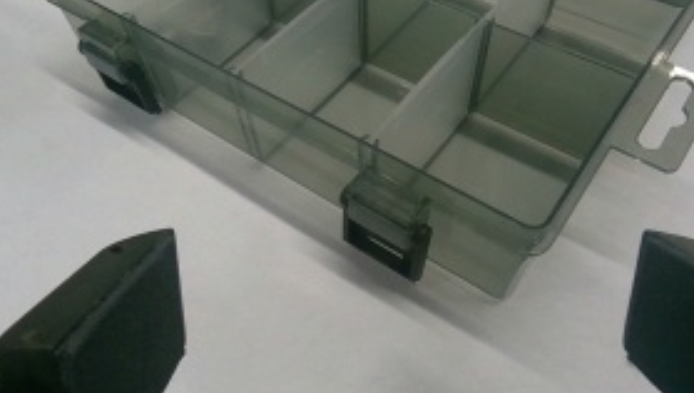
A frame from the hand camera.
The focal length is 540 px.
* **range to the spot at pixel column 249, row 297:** 16.3 cm
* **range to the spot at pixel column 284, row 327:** 15.7 cm
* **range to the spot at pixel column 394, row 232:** 14.5 cm
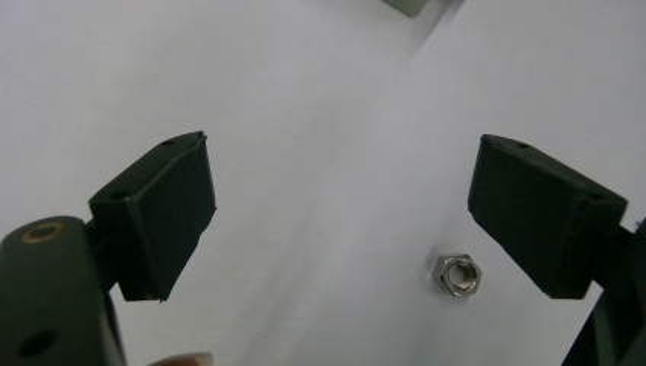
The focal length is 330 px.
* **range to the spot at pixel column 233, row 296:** 17.9 cm
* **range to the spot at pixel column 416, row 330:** 17.8 cm
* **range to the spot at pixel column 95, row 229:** 6.9 cm
